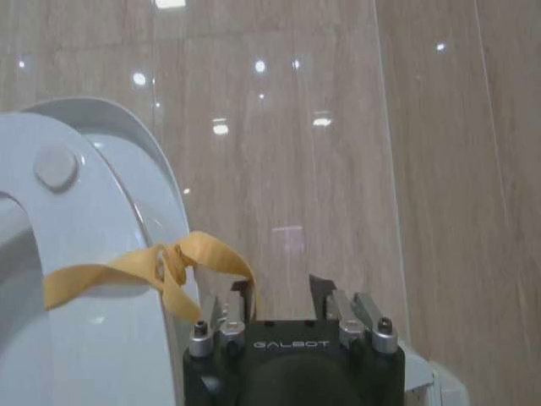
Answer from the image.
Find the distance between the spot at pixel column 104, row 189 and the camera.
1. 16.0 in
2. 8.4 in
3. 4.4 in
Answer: 2.
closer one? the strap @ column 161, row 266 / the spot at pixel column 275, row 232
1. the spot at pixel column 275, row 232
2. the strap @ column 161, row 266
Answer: 2.
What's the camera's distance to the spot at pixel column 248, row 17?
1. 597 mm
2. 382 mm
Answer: 1.
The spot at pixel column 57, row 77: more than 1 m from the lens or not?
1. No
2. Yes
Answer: 1.
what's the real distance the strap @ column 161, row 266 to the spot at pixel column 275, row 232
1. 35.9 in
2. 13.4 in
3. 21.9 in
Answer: 2.
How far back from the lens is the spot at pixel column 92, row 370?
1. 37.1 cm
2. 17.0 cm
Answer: 2.
